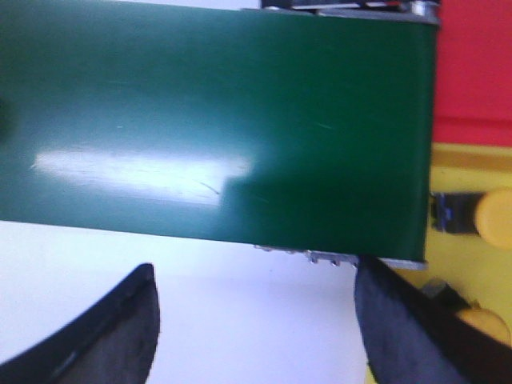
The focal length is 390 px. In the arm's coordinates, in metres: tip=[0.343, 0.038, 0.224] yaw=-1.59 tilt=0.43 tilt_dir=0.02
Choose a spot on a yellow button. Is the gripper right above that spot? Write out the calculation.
Yellow button: pixel (493, 214)
Spot straight below the gripper: (265, 247)
Error right in the picture ≈ 0.141 m
Error up in the picture ≈ 0.019 m
Picture right, in the arm's axes = (cos(yaw), sin(yaw)) = (cos(-1.59), sin(-1.59)) = (-0.019, -1.000)
Picture up, in the arm's axes = (-sin(yaw), cos(yaw)) = (1.000, -0.019)
Move = error right · picture right + error up · picture up = 0.141 · (-0.019, -1.000) + 0.019 · (1.000, -0.019) = (0.016, -0.141) m
Goal = tip + move = (0.343, 0.038) + (0.016, -0.141) = (0.359, -0.103) m
Distance to move = √(0.016² + (-0.141)²) = 0.142 m
Lined up (within 0.02 m)? 0.142 ≥ 0.02, so no
